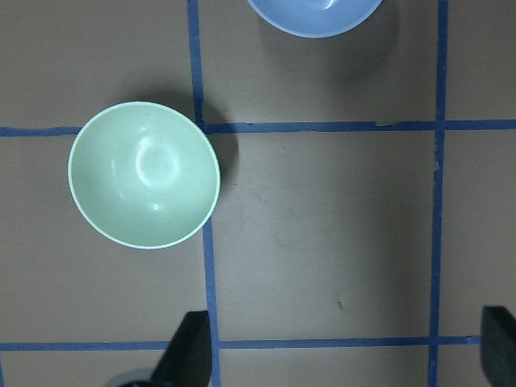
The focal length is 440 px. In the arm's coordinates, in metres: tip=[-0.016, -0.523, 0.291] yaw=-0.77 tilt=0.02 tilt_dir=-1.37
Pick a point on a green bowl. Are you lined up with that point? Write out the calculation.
Green bowl: pixel (145, 179)
Going straight down, the gripper lands at: (317, 179)
Offset right in the image ≈ -0.173 m
Offset up in the image ≈ 0.006 m
Image right, in the arm's axes = (cos(yaw), sin(yaw)) = (cos(-0.77), sin(-0.77)) = (0.718, -0.696)
Image up, in the arm's axes = (-sin(yaw), cos(yaw)) = (0.696, 0.718)
Move = offset right × image right + offset up × image up = -0.173 × (0.718, -0.696) + 0.006 × (0.696, 0.718) = (-0.120, 0.125) m
New position = tip + move = (-0.016, -0.523) + (-0.120, 0.125) = (-0.136, -0.398) m
Length of the move = √((-0.120)² + 0.125²) = 0.173 m
Lined up (within 0.02 m)? 0.173 ≥ 0.02, so no
